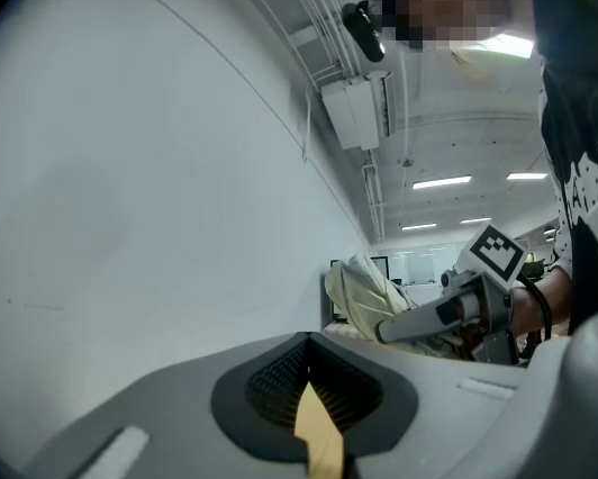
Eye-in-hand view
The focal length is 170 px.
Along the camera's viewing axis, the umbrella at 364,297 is 7.5in out.
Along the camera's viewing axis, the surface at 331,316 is 56.4in out.
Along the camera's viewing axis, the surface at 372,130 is 72.2in out.
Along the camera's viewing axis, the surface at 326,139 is 90.5in out.
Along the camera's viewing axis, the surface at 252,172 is 30.2in out.
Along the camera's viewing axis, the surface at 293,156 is 47.2in out.
